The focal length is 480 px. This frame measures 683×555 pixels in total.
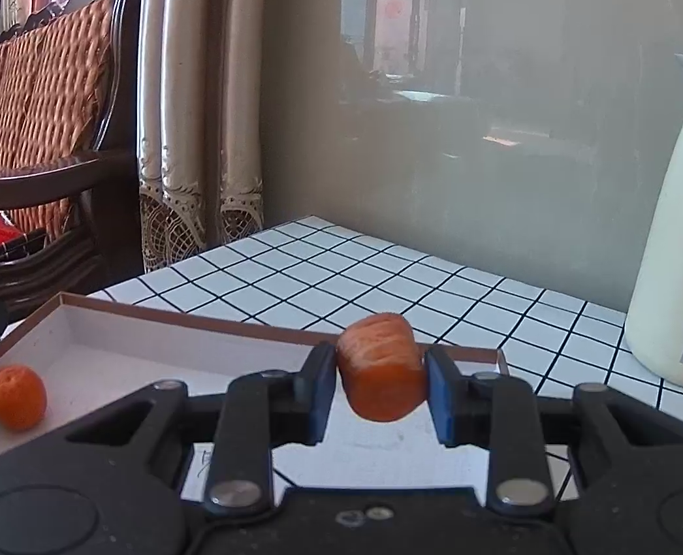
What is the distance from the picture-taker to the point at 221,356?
33.4cm

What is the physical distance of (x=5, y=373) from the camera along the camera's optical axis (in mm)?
256

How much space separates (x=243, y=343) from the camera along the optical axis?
1.077 feet

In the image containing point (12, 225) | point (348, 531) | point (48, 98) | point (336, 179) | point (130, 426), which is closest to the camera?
point (348, 531)

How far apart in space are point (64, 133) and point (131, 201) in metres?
0.23

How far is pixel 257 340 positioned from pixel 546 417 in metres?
0.26

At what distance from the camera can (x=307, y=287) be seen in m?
0.48

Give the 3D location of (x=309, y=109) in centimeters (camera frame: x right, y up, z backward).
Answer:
(-4.7, 23.3, -65.1)

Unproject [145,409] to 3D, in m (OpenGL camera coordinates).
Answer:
(-0.037, -0.025, -0.084)

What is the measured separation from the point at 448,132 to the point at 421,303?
0.691 feet

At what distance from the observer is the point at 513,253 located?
0.53 metres

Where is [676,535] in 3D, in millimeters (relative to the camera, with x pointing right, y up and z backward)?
(39, -33, -42)

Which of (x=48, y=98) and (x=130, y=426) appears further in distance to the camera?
(x=48, y=98)

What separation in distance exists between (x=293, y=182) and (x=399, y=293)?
307mm

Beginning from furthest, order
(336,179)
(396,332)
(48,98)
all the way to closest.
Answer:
(48,98), (336,179), (396,332)

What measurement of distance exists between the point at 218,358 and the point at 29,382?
136 millimetres

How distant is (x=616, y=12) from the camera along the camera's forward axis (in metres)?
0.37

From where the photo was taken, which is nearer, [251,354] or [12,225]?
[251,354]

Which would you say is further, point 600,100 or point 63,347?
point 600,100

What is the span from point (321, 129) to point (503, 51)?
10.84 inches

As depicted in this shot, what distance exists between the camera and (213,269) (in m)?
0.51

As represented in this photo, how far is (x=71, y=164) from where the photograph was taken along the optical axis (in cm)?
66.2

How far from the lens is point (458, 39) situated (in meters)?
0.49
